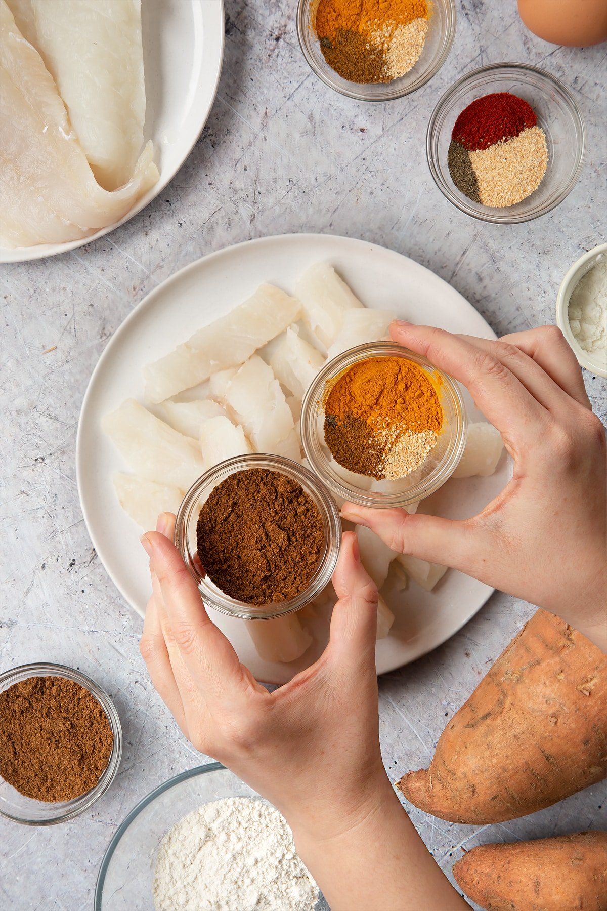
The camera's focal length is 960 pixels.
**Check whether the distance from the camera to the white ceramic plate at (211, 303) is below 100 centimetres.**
Yes

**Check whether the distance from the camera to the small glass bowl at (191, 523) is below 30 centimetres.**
No

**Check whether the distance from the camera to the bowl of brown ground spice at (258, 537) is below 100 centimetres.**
Yes

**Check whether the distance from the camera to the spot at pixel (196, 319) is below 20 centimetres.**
No

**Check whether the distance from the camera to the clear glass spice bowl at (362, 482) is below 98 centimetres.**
Yes

